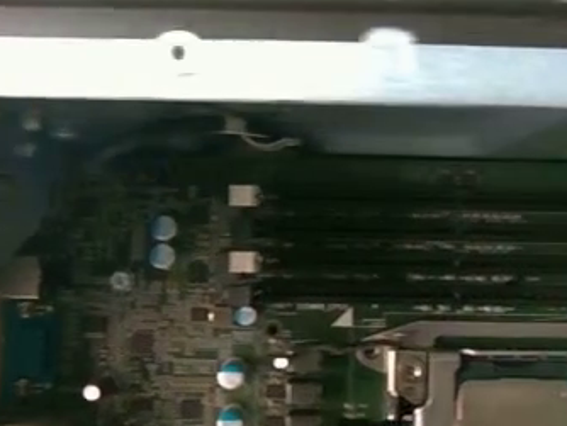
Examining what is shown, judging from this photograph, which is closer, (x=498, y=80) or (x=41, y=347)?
(x=498, y=80)

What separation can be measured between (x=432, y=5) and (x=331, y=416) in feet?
0.565

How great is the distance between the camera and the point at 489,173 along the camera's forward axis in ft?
0.715

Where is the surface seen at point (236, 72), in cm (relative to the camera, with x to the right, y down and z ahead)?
(-0.5, -1.5, 7.4)

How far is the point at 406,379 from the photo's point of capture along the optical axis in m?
0.214

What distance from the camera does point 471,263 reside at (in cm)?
21.8

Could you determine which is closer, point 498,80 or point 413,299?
point 498,80

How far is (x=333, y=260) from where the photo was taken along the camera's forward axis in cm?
22.1

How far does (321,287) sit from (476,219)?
0.181 ft

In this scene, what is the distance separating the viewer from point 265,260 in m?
0.218

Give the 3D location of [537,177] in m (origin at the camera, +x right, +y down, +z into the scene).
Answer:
(0.084, -0.012, 0.217)

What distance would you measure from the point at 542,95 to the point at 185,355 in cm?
17.3

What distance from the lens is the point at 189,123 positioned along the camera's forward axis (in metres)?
0.180

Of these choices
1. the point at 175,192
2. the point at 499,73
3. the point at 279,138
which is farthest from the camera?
the point at 175,192

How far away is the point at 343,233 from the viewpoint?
0.221 m

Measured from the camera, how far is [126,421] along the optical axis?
22.4 centimetres

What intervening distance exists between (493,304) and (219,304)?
0.293ft

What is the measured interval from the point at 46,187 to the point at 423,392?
12.9 cm

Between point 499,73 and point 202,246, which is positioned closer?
point 499,73

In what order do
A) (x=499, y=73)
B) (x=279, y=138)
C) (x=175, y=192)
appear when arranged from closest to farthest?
(x=499, y=73) < (x=279, y=138) < (x=175, y=192)

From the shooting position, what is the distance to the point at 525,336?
0.216 m

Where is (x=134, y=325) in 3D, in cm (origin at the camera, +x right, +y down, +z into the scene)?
(-4.8, 3.6, 22.4)

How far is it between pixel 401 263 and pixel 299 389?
5.2cm
